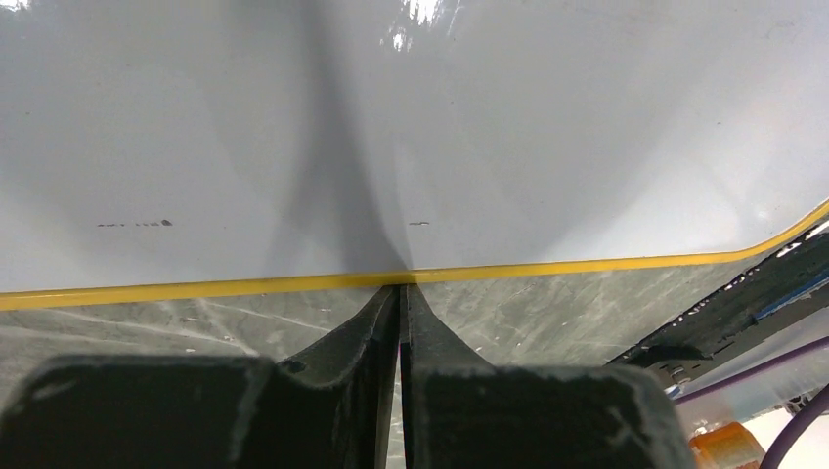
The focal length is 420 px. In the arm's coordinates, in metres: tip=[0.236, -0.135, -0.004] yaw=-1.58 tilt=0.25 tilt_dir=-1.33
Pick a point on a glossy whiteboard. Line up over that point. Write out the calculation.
Glossy whiteboard: at (248, 139)
Spot straight below the gripper: (396, 286)
Offset right in the picture ≈ -0.033 m
Offset up in the picture ≈ 0.068 m
Picture right, in the arm's axes = (cos(yaw), sin(yaw)) = (cos(-1.58), sin(-1.58)) = (-0.009, -1.000)
Picture up, in the arm's axes = (-sin(yaw), cos(yaw)) = (1.000, -0.009)
Move = offset right × picture right + offset up × picture up = -0.033 × (-0.009, -1.000) + 0.068 × (1.000, -0.009) = (0.068, 0.032) m
Target = tip + move = (0.236, -0.135) + (0.068, 0.032) = (0.304, -0.103) m
Distance to move = √(0.068² + 0.032²) = 0.075 m
Lined up before the move (within 0.02 m)? 0.075 ≥ 0.02, so no
